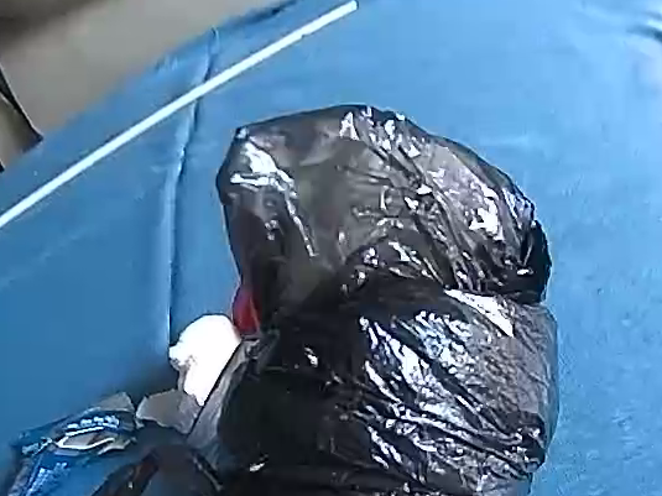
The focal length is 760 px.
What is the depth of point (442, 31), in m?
0.60
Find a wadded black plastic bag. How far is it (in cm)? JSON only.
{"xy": [390, 400], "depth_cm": 9.7}
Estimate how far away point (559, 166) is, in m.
0.41
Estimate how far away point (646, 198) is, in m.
0.36
